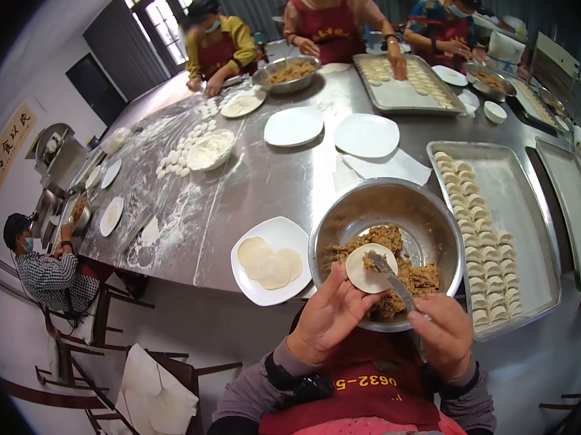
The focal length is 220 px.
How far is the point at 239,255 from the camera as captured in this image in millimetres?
483

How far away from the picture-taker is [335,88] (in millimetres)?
745

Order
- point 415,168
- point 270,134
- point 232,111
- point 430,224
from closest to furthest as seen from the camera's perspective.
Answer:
1. point 430,224
2. point 415,168
3. point 270,134
4. point 232,111

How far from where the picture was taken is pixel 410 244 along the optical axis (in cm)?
41.5

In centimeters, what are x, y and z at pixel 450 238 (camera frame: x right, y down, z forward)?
(29.8, 3.8, 33.5)

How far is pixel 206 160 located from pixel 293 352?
56.4cm

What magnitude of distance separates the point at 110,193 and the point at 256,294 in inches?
36.27

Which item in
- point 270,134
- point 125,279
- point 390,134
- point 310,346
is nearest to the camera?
point 310,346

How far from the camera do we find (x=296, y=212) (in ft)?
1.69

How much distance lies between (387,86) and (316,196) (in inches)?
21.66

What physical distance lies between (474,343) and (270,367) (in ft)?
1.16

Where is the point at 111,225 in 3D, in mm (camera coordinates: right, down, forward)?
(-707, 23, 663)

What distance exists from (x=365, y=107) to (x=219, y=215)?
1.855ft

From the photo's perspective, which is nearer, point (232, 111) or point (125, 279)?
point (232, 111)

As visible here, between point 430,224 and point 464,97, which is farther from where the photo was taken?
point 464,97

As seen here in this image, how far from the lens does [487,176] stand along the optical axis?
1.347 ft

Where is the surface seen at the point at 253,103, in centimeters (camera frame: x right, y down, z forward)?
(-14.5, -43.1, 75.3)

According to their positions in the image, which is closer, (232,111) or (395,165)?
(395,165)

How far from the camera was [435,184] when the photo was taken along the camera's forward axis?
484 millimetres

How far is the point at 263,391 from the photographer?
0.24 metres

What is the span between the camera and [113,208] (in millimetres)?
719

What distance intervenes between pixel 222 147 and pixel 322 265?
0.45 meters

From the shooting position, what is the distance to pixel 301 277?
17.07 inches
